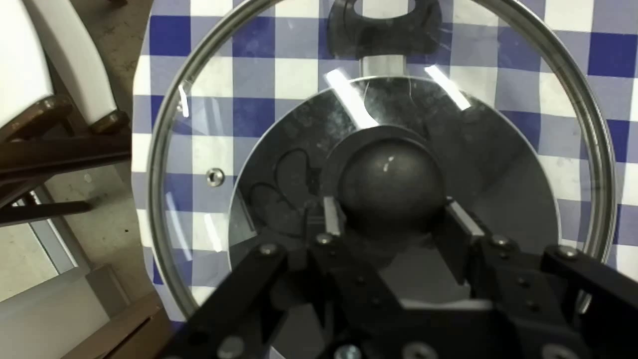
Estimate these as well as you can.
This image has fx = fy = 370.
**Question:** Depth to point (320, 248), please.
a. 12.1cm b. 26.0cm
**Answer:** a.

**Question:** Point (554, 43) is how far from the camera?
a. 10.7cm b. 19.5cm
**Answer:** b.

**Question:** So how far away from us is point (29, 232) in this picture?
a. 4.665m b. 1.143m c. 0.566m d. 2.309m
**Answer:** b.

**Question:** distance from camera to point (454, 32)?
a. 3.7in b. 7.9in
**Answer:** b.

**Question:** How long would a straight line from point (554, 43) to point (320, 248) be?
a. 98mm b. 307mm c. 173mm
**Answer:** c.

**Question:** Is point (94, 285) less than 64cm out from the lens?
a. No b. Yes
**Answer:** a.

